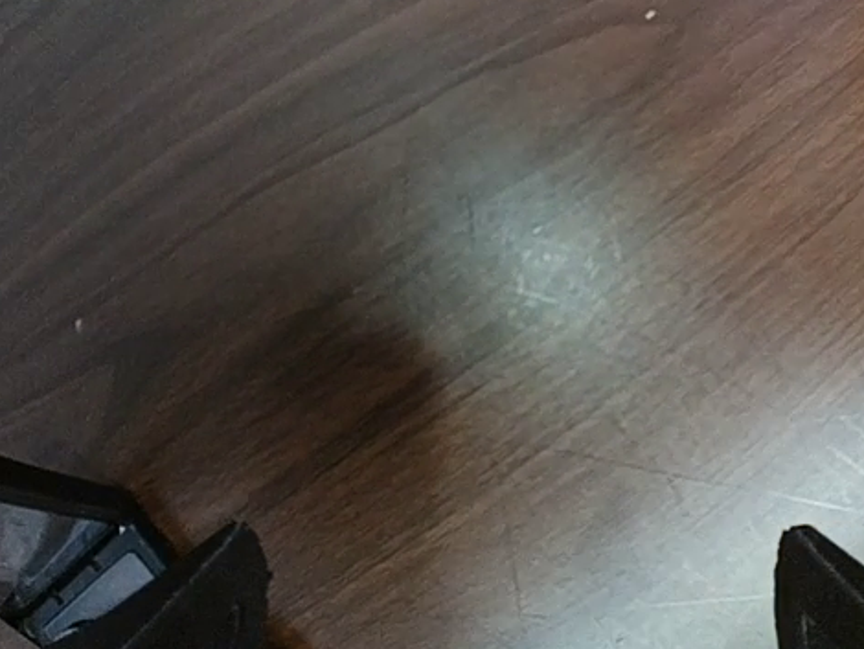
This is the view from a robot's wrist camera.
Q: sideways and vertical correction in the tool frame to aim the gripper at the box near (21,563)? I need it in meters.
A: Left by 0.169 m, down by 0.071 m
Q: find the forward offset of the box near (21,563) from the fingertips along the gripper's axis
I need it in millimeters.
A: 23 mm
